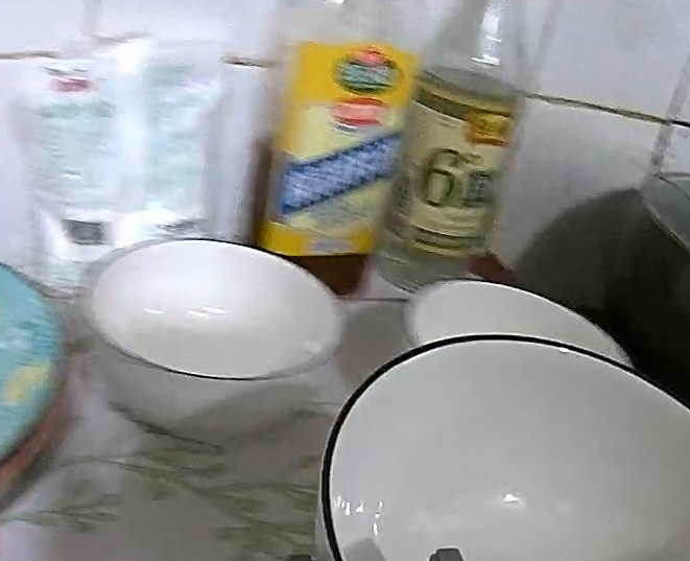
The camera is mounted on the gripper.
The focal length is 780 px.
Is the spot at pixel (x=617, y=521) less than 30 cm out from the lens?
Answer: Yes.
camera to the spot at pixel (x=76, y=504) longer than camera to the spot at pixel (x=182, y=231)?
Answer: No.
camera to the spot at pixel (x=44, y=425) distance pls
Measure in cm.
Answer: 28.2 cm.
What's the distance from my viewpoint to the spot at pixel (x=472, y=403) in cm?
Answer: 18.7 cm.
What depth would a depth sensor at the camera report for the spot at pixel (x=615, y=530) in cm?
Answer: 18.7 cm.
